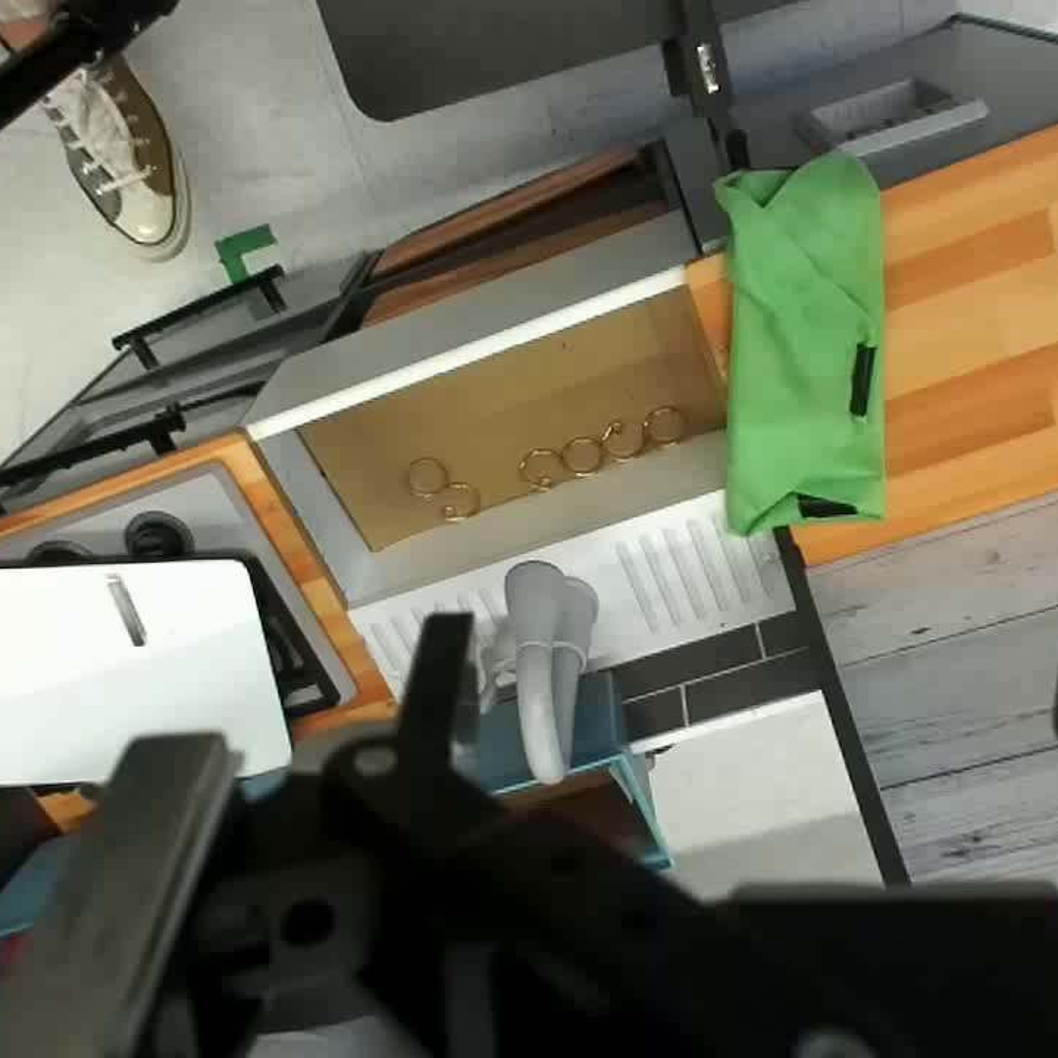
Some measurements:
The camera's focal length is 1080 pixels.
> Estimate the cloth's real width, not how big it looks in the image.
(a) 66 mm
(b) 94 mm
b
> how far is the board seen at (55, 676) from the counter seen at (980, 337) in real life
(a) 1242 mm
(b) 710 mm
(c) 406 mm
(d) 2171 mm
b
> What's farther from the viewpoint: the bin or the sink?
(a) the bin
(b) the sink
b
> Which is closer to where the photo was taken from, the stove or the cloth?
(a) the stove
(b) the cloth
b
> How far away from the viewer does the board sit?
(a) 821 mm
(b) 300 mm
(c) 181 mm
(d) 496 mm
a
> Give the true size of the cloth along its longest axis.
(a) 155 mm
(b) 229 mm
b
